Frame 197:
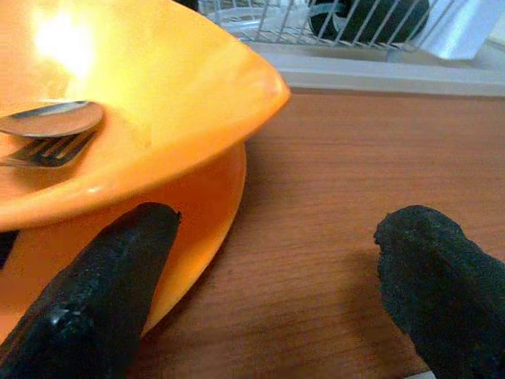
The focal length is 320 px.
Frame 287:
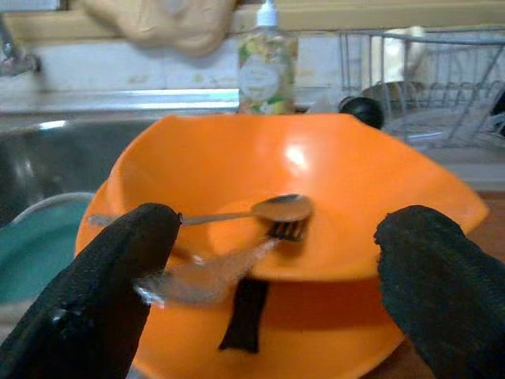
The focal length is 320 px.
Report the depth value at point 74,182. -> 528 mm
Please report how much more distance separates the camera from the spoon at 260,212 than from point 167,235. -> 133 mm
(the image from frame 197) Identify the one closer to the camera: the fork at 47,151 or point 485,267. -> point 485,267
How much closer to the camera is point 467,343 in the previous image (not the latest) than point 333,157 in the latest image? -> 185 mm
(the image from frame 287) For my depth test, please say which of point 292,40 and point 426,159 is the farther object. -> point 292,40
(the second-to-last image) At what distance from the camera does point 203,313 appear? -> 108 mm
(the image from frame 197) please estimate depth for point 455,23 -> 323 mm
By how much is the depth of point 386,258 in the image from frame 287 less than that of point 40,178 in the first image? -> 42 mm
